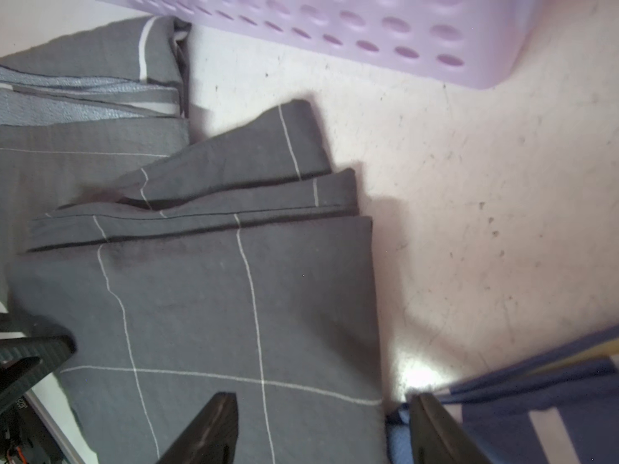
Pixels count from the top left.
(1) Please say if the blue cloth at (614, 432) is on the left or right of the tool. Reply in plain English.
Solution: It's right for the blue cloth at (614, 432).
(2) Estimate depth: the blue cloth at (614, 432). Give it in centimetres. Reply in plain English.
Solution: Somewhere near 8.8 cm.
